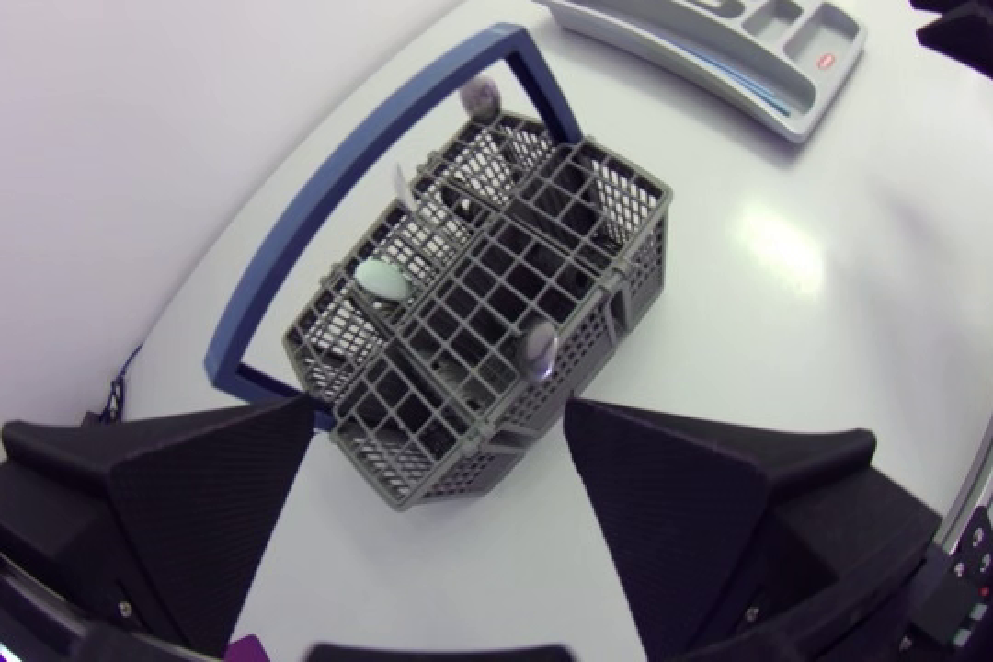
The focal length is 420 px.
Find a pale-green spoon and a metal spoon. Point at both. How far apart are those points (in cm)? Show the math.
Pale-green spoon: at (383, 278), depth ~ 22.1 cm
Metal spoon: at (539, 350), depth ~ 16.7 cm
Difference across the image ~ 7.8 cm
Depth difference = 22.1 - 16.7 = 5.4 cm
Distance = sqrt(difference across the image**2 + depth difference**2) = sqrt(7.8**2 + 5.4**2) = 9.5 cm
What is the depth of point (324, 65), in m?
0.55
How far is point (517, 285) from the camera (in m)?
0.21
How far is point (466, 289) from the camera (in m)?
0.22
